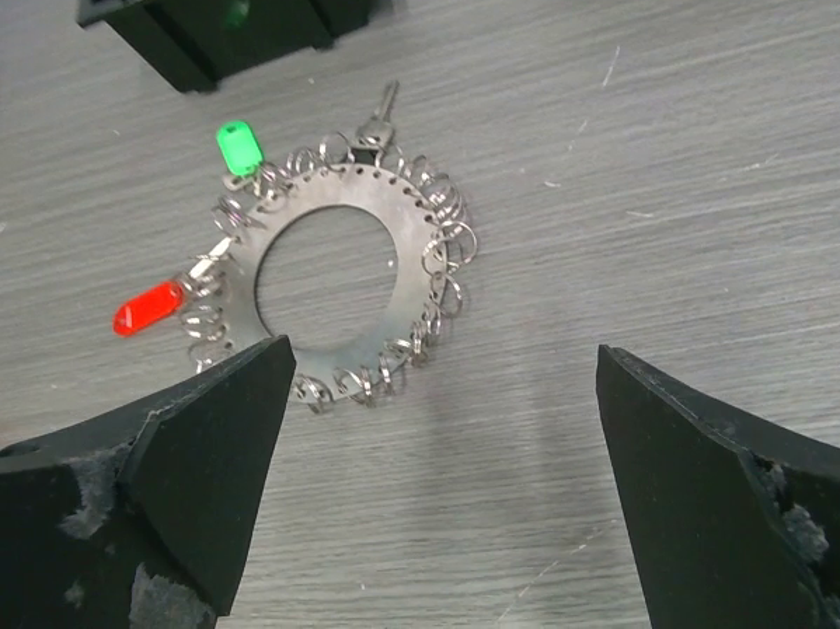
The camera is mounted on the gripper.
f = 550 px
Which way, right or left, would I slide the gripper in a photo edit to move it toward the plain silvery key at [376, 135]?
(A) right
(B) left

B

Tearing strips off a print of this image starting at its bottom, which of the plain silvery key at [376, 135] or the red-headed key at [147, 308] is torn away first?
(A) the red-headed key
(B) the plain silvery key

A

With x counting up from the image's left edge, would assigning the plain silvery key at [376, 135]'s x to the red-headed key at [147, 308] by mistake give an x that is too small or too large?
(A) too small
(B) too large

B

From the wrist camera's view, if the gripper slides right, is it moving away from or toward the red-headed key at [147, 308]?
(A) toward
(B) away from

B

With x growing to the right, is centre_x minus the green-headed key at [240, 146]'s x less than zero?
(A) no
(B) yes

A

